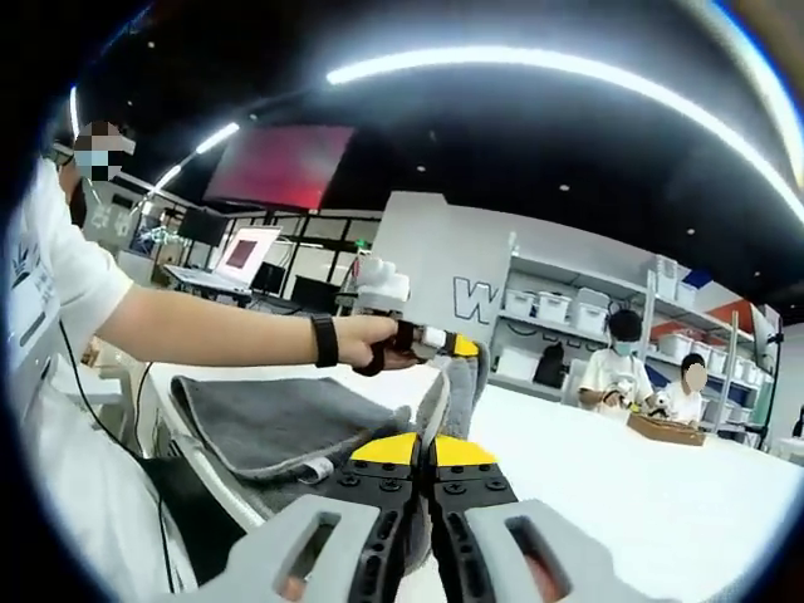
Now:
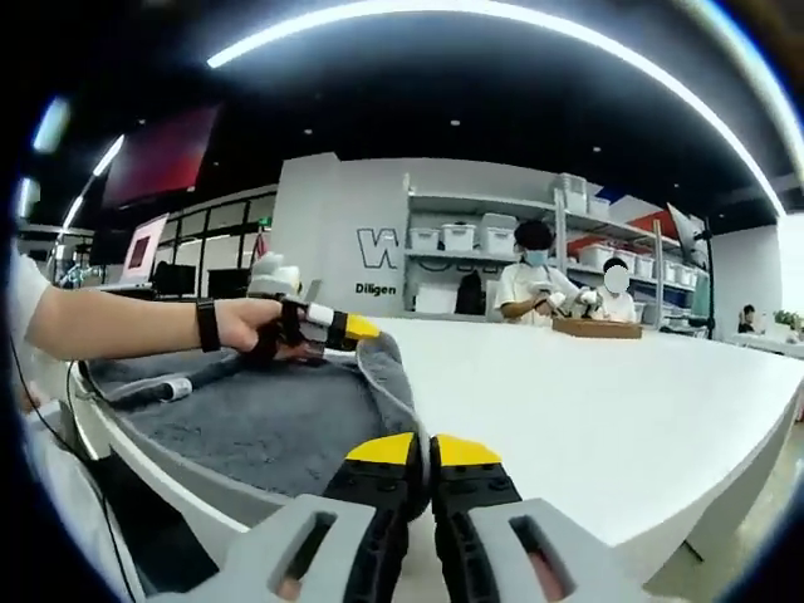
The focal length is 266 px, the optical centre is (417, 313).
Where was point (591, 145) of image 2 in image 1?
[686, 227]
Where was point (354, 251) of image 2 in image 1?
[447, 298]
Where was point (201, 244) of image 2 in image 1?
[294, 248]
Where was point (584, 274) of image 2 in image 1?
[660, 362]
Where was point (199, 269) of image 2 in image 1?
[287, 272]
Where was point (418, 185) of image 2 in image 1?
[522, 246]
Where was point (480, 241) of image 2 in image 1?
[571, 314]
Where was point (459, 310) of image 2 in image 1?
[537, 379]
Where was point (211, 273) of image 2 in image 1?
[299, 279]
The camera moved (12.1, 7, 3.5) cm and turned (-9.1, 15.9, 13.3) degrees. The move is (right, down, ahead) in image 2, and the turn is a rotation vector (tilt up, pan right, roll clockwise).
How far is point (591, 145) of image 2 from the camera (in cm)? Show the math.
Match in image 1: (686, 227)
Lens distortion: too large to triangulate
Depth: about 206.8 cm
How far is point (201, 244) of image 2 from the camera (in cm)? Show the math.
Match in image 1: (294, 248)
Lens distortion: too large to triangulate
Depth: about 345.6 cm
